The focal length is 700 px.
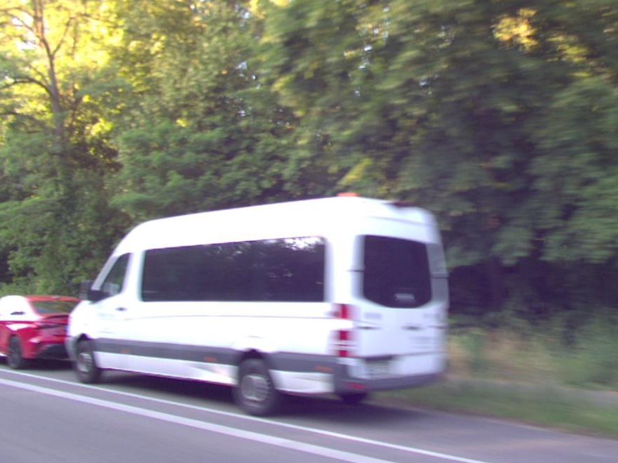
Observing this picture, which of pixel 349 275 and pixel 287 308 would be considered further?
pixel 287 308

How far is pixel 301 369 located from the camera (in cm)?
791

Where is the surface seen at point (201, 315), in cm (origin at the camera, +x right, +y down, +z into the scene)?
(-141, 109, 940)

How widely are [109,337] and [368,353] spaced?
5056 mm

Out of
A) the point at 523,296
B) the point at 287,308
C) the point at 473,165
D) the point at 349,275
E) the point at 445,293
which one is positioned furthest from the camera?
the point at 523,296

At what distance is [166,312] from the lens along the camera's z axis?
1000 cm

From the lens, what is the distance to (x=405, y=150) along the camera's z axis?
46.2 feet

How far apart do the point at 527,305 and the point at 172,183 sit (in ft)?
53.0

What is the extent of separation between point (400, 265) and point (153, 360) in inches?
163

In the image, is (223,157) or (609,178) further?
(223,157)

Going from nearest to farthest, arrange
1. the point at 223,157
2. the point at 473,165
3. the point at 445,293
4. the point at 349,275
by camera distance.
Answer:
the point at 349,275 → the point at 445,293 → the point at 473,165 → the point at 223,157

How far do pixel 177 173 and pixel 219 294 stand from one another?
52.4 feet

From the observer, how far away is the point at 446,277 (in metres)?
8.90

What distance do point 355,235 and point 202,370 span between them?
3.03 meters

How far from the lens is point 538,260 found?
46.5 ft

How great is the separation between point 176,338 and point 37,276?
30179 mm

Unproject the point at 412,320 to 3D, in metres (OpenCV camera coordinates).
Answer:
(1.24, 1.03, 8.22)

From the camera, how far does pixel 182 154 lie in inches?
969

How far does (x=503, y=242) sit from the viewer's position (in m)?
13.7

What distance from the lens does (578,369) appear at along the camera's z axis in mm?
11351

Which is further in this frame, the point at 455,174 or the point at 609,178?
the point at 609,178

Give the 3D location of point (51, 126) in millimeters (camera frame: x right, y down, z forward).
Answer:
(-9745, -3861, 27944)

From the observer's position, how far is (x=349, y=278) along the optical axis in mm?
7674
